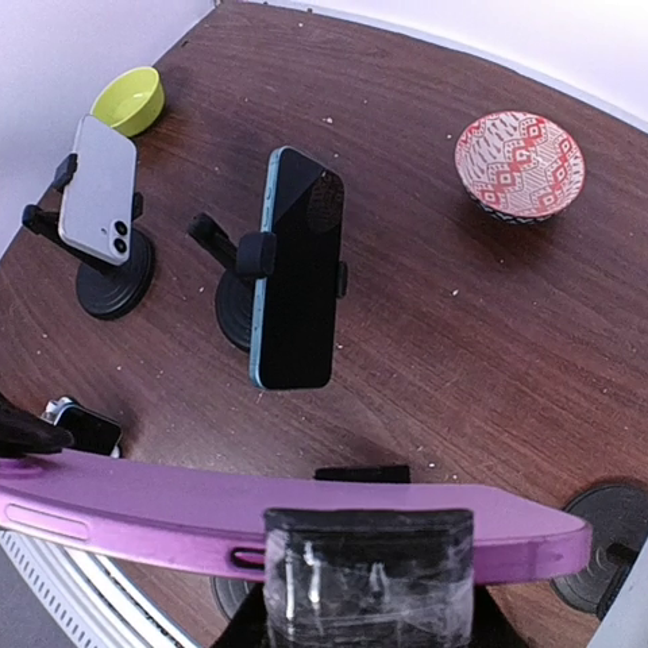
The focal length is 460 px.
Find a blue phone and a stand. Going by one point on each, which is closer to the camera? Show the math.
Blue phone: pixel (303, 212), depth ≈ 27.6 cm
Stand: pixel (110, 290), depth ≈ 45.5 cm
Compare the depths: 27.6 < 45.5
Closer to the camera: blue phone
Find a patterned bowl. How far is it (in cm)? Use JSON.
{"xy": [521, 168], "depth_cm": 41.7}
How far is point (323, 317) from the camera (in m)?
0.296
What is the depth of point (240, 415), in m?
0.403
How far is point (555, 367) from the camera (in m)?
0.368
